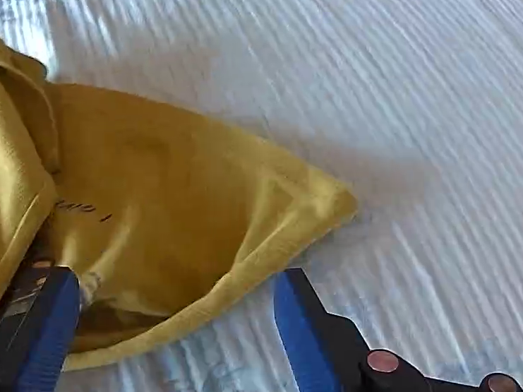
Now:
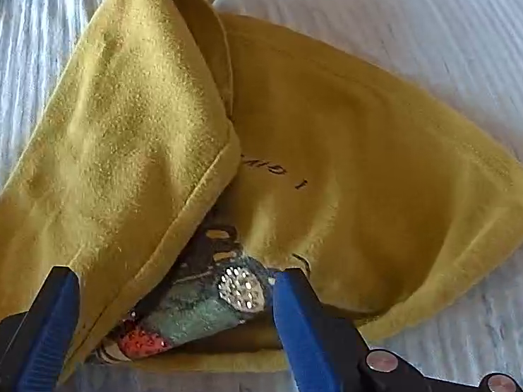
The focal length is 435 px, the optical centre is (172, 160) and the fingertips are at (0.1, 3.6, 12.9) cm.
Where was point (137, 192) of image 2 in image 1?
out of view
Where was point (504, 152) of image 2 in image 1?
[303, 164]
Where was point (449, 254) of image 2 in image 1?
[240, 258]
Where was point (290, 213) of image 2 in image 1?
[91, 242]
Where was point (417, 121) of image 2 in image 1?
[218, 151]
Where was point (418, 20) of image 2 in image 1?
[231, 60]
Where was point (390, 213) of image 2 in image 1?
[187, 231]
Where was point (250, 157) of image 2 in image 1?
[68, 202]
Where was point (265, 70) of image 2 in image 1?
[84, 130]
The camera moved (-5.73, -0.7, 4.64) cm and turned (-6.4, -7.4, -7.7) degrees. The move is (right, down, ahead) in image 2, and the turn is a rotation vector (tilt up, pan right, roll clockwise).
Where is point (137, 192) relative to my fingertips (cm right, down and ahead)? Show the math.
Same point in image 1: out of view, so can't triangulate
Estimated depth ≈ 14.8 cm
Right of the camera = (x - centre x) × depth / focal length = (137 - 172) × 14.8 / 435 = -1.2 cm
Down from the camera = (y - centre y) × depth / focal length = (192 - 160) × 14.8 / 435 = 1.1 cm
Offset = (right, down, depth) - fingertips = (-1.2, 1.1, 14.8) - (0.1, 3.6, 12.9) = (-1.3, -2.5, 1.9) cm
Would closing now pinch that exact spot? no
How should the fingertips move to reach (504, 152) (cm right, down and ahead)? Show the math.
Same point in image 1: (303, 164)
Lens distortion: too large to triangulate
Estimated depth ≈ 15.0 cm
Right of the camera ≈ 14.6 cm
Down from the camera ≈ -0.4 cm
Offset = (right, down, depth) - fingertips = (14.6, -0.4, 15.0) - (0.1, 3.6, 12.9) = (14.5, -4.0, 2.1) cm
Would closing now pinch that exact spot? no
